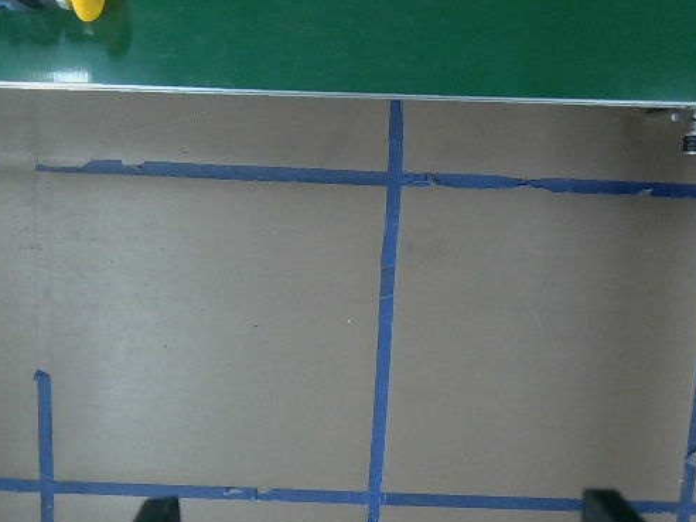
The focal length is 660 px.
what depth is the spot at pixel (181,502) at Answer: 48.9 cm.
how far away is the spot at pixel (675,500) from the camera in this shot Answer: 50.5 cm.
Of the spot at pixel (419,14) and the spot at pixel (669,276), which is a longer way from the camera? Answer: The spot at pixel (669,276).
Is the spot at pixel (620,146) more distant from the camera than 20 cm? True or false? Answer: True.
